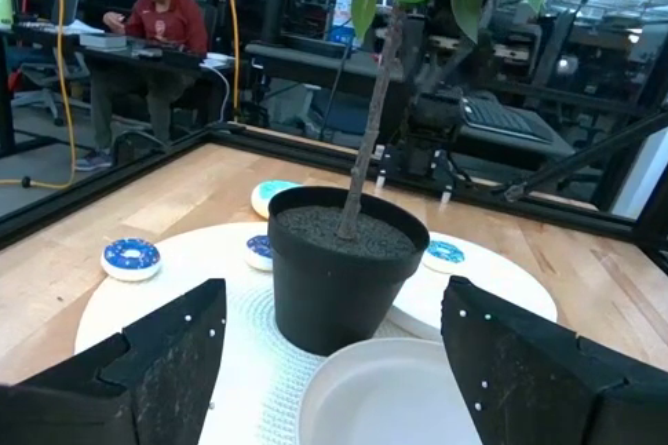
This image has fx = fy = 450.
**Question:** Determine the axial distance between the fingertips and the blue-iced donut @ <131, 256>. (Unit: cm)
**Answer:** 25.8 centimetres.

**Question:** how far ahead along the gripper direction is the white plate @ <382, 412>
(Unit: cm)
**Answer:** 13.9 centimetres.

**Question:** how far is the matte black round pot @ <336, 287> in front of gripper along the direction its pointing
(Unit: cm)
**Answer:** 17.2 centimetres.

**Question:** Would the tool's pointing direction hit within 5 centimetres of the matte black round pot @ <336, 287>?
**Answer:** No.

**Question:** In this wrist-cam shot, is the white plate @ <382, 412> on the left or the right side of the fingers?
**Answer:** Right.

**Question:** Report the white plate @ <382, 412>'s offset above or below the gripper's aim line in the end effector's frame. (Unit: cm)
**Answer:** Down 16.4 centimetres.

